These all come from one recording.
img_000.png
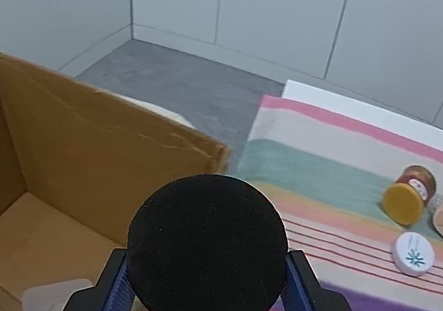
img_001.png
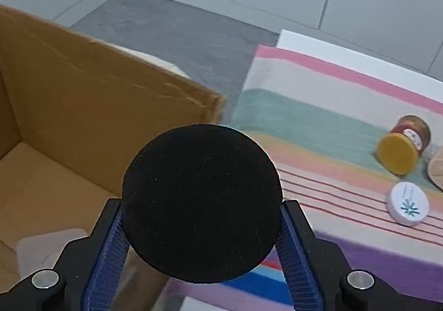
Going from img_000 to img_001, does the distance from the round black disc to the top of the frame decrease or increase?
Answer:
decrease
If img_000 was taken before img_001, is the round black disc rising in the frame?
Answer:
yes
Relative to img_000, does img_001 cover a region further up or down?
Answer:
down
